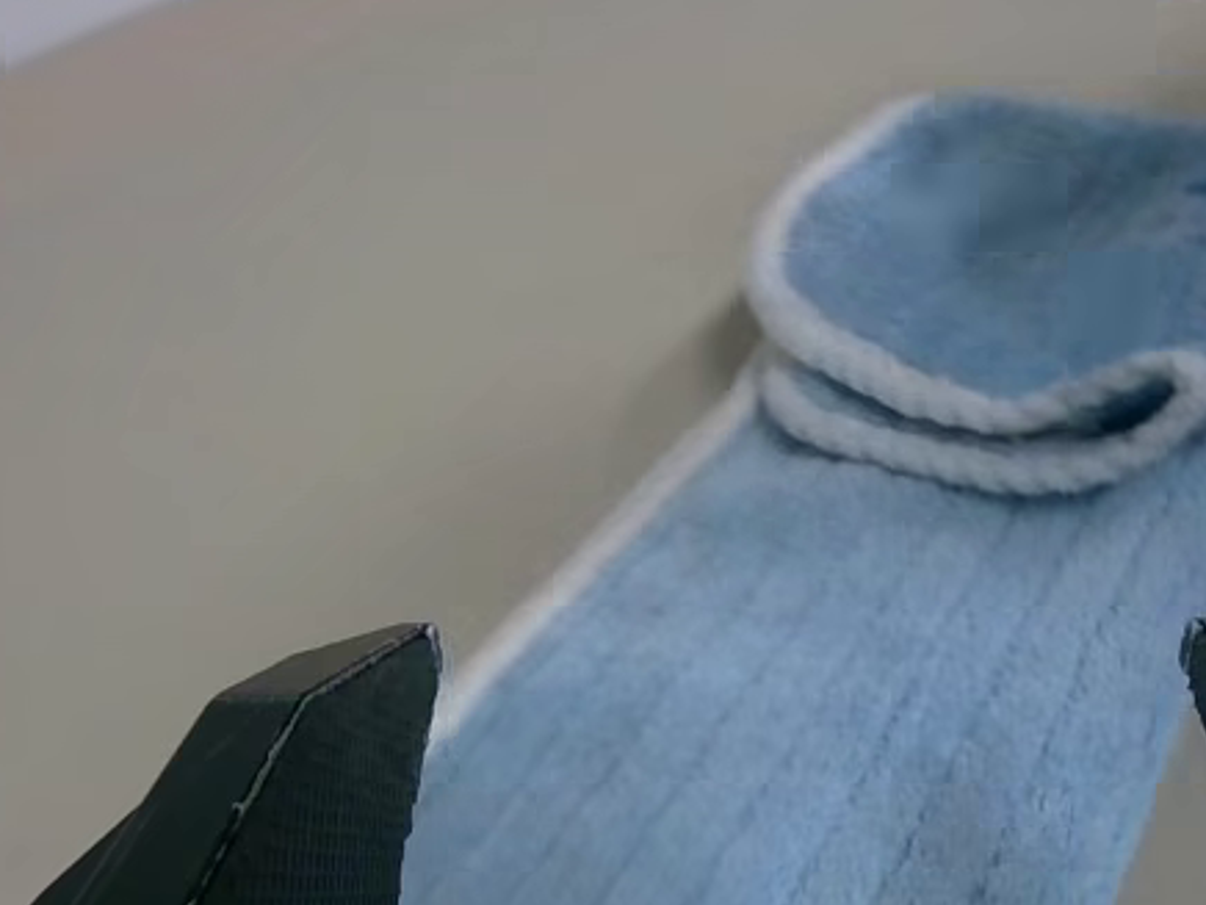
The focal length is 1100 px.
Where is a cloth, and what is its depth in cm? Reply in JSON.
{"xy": [784, 803], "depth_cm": 16.0}
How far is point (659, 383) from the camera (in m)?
0.252
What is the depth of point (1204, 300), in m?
0.214
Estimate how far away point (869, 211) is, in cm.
26.0
